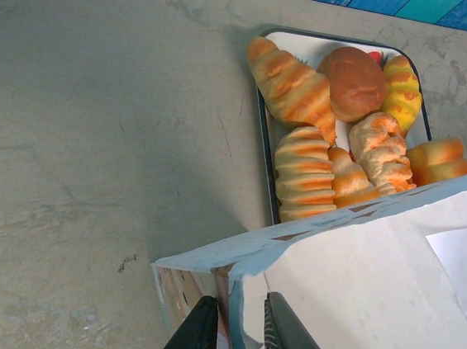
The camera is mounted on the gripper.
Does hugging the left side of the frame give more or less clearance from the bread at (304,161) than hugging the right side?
more
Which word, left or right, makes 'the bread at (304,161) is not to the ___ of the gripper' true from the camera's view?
left
